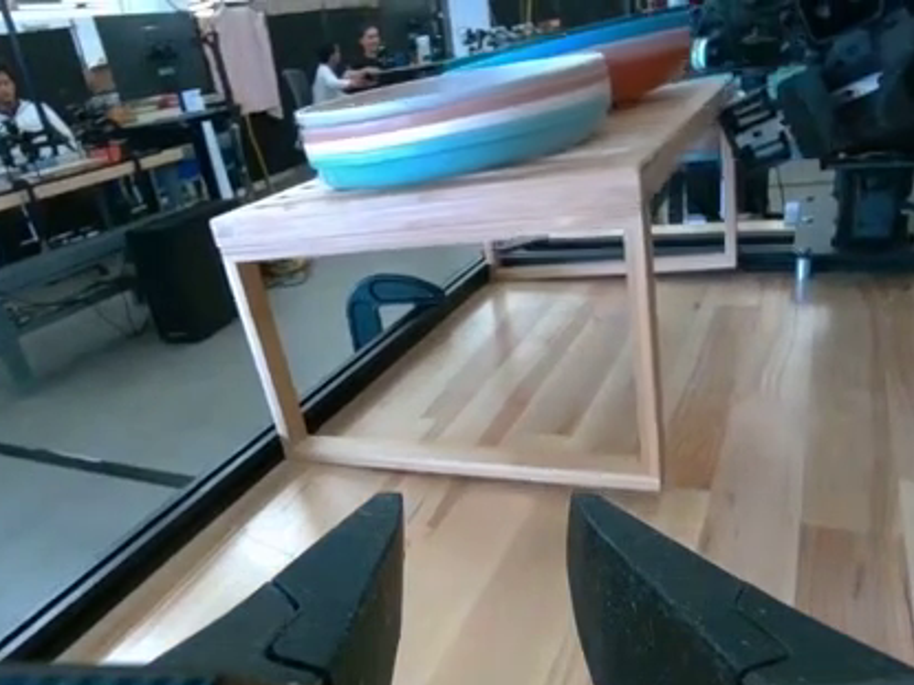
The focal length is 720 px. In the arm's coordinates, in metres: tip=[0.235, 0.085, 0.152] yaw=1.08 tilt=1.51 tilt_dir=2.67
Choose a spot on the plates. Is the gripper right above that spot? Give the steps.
Plates: pixel (459, 122)
Going straight down, the gripper lands: below the image
Offset right in the image: about 0.010 m
Offset up in the image: about 0.276 m
Image right, in the arm's axes = (cos(yaw), sin(yaw)) = (cos(1.08), sin(1.08)) = (0.471, 0.882)
Image up, in the arm's axes = (-sin(yaw), cos(yaw)) = (-0.882, 0.471)
Move = offset right * image right + offset up * image up = 0.010 * (0.471, 0.882) + 0.276 * (-0.882, 0.471) = (-0.239, 0.139) m
Goal = tip + move = (0.235, 0.085) + (-0.239, 0.139) = (-0.004, 0.224) m
Length of the move = sqrt((-0.239)^2 + 0.139^2) = 0.276 m
Lined up (within 0.02 m)? 0.276 >= 0.02, so no
